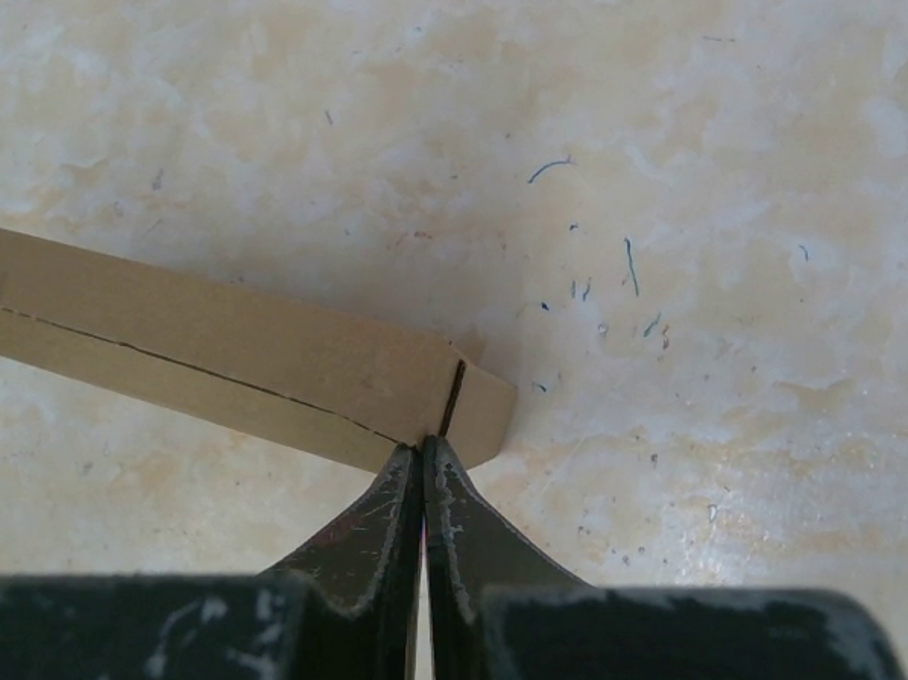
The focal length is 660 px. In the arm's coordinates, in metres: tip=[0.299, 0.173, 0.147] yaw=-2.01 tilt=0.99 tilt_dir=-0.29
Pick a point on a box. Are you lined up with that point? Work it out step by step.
Box: at (336, 383)
Going straight down, the gripper lands at: (486, 442)
Error right in the image: about -0.019 m
Error up in the image: about 0.015 m
Image right, in the arm's axes = (cos(yaw), sin(yaw)) = (cos(-2.01), sin(-2.01)) = (-0.425, -0.905)
Image up, in the arm's axes = (-sin(yaw), cos(yaw)) = (0.905, -0.425)
Move = error right * image right + error up * image up = -0.019 * (-0.425, -0.905) + 0.015 * (0.905, -0.425) = (0.022, 0.011) m
New position = tip + move = (0.299, 0.173) + (0.022, 0.011) = (0.321, 0.184) m
Distance to move = sqrt(0.022^2 + 0.011^2) = 0.025 m
Lined up (within 0.02 m)? 0.025 >= 0.02, so no
